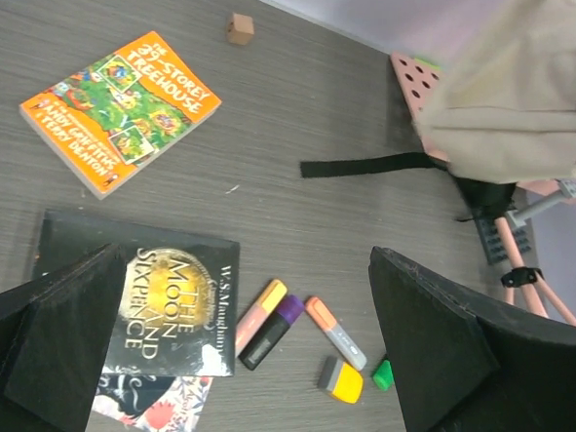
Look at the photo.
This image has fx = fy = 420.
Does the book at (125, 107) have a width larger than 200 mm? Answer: No.
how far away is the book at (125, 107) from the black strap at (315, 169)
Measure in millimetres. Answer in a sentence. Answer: The distance separating the black strap at (315, 169) and the book at (125, 107) is roughly 289 mm.
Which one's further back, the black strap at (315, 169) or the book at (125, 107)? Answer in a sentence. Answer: Of the black strap at (315, 169) and the book at (125, 107), the camera is farther from the black strap.
